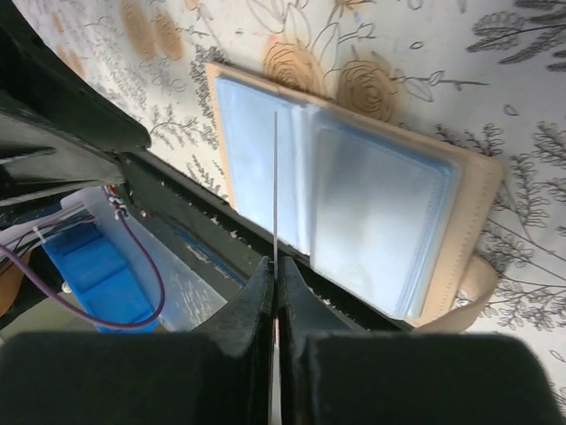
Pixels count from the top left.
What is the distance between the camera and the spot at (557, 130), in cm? 10.9 cm
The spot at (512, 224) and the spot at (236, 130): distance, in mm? 145 mm
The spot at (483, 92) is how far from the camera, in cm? 11.8 cm
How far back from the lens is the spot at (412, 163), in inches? 5.7 in
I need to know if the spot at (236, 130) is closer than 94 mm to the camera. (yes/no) no
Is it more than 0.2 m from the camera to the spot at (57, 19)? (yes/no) yes
